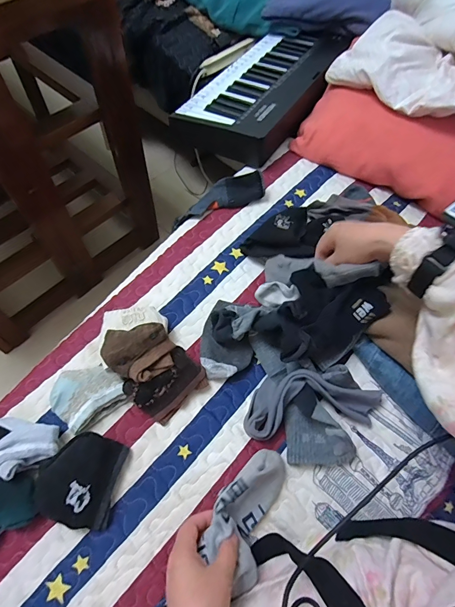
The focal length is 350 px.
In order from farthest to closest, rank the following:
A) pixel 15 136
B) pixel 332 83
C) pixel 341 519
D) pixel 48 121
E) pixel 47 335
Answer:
pixel 48 121 → pixel 47 335 → pixel 332 83 → pixel 15 136 → pixel 341 519

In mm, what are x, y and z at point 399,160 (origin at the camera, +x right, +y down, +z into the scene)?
(322, -267, 663)

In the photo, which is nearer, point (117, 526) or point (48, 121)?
point (117, 526)

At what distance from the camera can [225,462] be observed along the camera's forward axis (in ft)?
1.510

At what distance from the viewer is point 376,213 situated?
0.578 meters

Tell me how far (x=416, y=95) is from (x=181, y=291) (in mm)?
566

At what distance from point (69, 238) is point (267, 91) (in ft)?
1.850

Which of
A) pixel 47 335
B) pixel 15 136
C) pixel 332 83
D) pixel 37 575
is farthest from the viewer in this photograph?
pixel 47 335

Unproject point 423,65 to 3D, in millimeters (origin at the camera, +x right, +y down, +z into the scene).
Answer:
(378, -457, 683)

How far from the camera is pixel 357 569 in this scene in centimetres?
36.2

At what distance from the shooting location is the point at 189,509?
43.7 cm

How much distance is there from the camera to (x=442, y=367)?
0.375 meters

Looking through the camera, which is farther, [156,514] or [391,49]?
[391,49]

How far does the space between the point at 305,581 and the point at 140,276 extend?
17.60 inches

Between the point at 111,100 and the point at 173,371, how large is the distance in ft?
1.997

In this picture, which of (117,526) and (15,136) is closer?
(117,526)

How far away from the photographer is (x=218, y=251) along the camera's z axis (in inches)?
23.21

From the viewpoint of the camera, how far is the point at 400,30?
2.225 feet

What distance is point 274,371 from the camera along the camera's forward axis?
0.492 metres

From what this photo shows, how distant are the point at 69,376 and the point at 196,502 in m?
0.225

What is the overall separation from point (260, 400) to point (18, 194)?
0.613 metres

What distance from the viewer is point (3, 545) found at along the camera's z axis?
0.405 meters

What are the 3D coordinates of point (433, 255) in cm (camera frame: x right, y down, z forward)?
(21.4, -5.0, 37.0)
